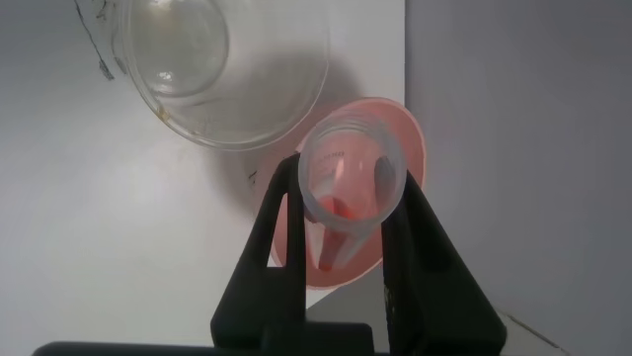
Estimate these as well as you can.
**Question:** What's the z-distance of the pink bowl located at 413,133 from the camera? Roughly is fine.
**Answer:** 26 cm

**Question:** I'd like to know the distance between the pink bowl located at 413,133 and pixel 416,26. Roughly is fine.
**Answer:** 11 cm

**Question:** How long would a straight line from pixel 540,194 to pixel 90,208 be? Roughly is fine.
**Answer:** 33 cm

**Question:** What's the depth of pixel 252,28 in this frame? Roughly is fine.
**Answer:** 22 cm

**Question:** How far does pixel 90,208 lie from the point of view of this shot? Roughly is fine.
**Answer:** 20 cm

